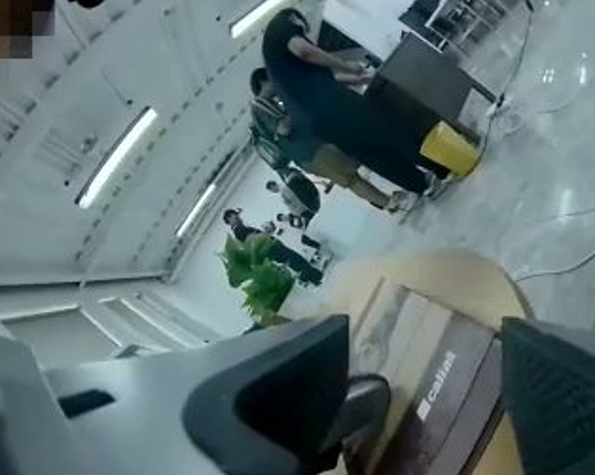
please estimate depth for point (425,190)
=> 1.710 m.
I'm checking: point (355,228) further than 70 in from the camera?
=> Yes.
